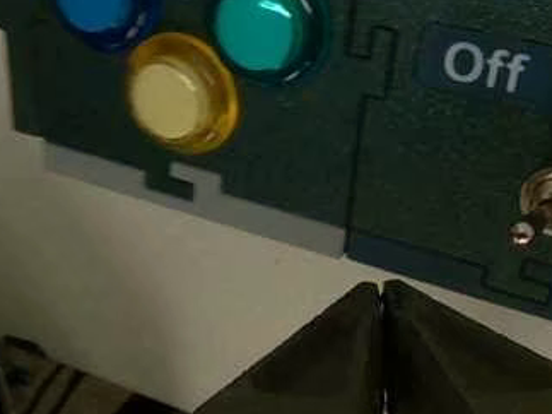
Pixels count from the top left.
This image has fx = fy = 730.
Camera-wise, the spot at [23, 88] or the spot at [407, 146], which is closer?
the spot at [407, 146]
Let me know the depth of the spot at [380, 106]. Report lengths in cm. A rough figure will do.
around 17 cm
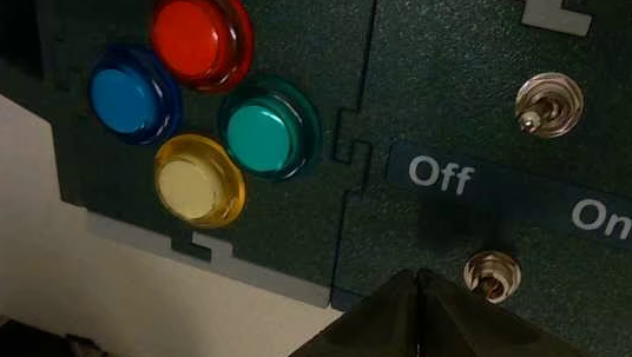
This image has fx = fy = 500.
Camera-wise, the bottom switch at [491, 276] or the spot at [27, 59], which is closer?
the bottom switch at [491, 276]
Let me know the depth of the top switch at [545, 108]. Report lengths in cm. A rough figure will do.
around 12 cm
